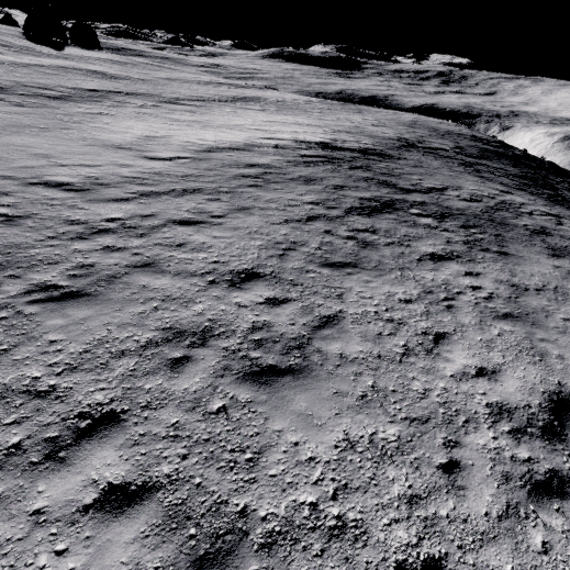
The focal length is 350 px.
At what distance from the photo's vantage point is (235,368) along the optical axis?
18.3 ft

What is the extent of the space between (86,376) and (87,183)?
27.9 ft

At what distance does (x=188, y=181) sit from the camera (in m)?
12.8

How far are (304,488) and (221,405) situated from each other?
61.6 inches

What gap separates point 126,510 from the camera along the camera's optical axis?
3.81m

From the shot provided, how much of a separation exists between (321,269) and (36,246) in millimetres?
6414

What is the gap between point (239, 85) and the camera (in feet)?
170

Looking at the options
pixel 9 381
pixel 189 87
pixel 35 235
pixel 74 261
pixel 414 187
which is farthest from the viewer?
pixel 189 87

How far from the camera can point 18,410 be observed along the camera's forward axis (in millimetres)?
4688

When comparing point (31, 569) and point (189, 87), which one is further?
point (189, 87)

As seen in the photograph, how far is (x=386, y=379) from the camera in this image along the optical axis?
224 inches

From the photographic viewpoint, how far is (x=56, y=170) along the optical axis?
12.3 metres

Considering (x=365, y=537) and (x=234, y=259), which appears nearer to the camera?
(x=365, y=537)

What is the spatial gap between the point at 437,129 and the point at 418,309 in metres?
34.8

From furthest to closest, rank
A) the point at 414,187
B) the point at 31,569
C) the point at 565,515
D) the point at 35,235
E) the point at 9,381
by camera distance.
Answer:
the point at 414,187 → the point at 35,235 → the point at 9,381 → the point at 565,515 → the point at 31,569

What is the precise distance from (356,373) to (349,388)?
34 centimetres

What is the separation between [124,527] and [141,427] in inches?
45.2

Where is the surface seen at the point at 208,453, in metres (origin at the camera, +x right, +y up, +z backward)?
(-0.93, -2.06, -4.41)

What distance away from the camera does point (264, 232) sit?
9863 mm

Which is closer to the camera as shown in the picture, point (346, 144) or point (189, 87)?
point (346, 144)

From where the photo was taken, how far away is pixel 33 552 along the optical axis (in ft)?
11.4

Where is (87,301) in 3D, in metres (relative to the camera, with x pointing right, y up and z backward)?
(-3.59, -0.29, -6.64)

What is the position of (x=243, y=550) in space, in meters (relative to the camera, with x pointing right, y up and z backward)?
(-0.41, -2.64, -3.58)
